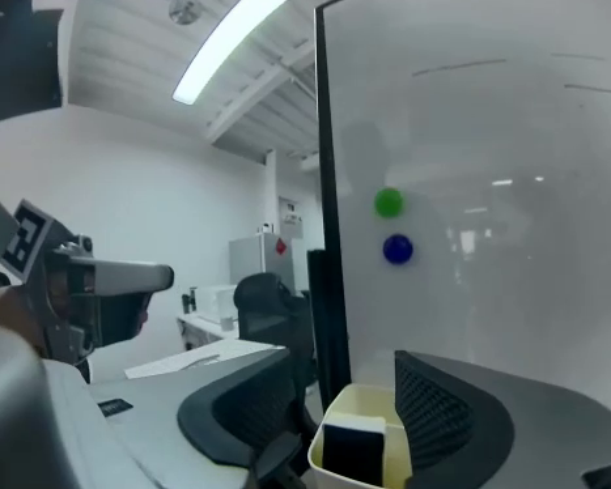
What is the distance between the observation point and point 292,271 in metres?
2.401

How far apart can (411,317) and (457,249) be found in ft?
0.265

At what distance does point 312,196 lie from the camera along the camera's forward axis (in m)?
3.562

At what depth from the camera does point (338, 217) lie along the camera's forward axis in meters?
0.228

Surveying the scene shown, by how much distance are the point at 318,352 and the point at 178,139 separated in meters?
2.906

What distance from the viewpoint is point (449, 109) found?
157mm

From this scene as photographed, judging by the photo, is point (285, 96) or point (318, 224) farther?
point (318, 224)

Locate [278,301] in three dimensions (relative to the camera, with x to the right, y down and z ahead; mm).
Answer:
(-106, 210, 728)

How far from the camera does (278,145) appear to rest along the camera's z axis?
2.982m

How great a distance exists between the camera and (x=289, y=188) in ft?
10.417

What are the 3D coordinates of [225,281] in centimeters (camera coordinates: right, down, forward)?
(-99.4, 44.9, 241.9)

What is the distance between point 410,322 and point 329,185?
18.3 centimetres

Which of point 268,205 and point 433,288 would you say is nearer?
point 433,288

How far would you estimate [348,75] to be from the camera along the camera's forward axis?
0.238 m

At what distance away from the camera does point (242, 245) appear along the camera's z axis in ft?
7.609

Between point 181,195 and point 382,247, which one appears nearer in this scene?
point 382,247

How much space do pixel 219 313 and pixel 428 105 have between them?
1647 millimetres
